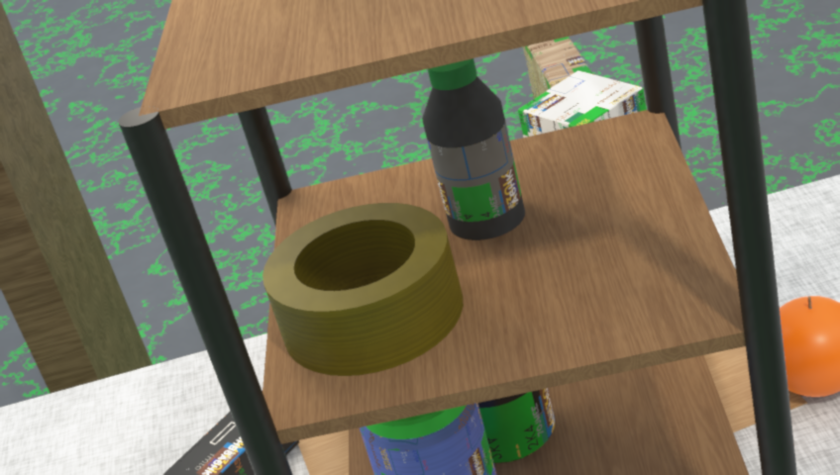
From the lens, the bottle at [472, 153] is about 0.86 metres away.
Comparing pixel [670, 240] with pixel [240, 270], the nearer to the camera is pixel [670, 240].
In camera coordinates, pixel [420, 331] has a depth of 0.80 metres.
The estimated depth of pixel [715, 215] from the camera is 1.25 metres.
The segment joining pixel [715, 215] and the bottle at [472, 153] has a length of 0.46 metres.
Weighing pixel [312, 140] against pixel [255, 376] for camera distance, the nearer is pixel [255, 376].
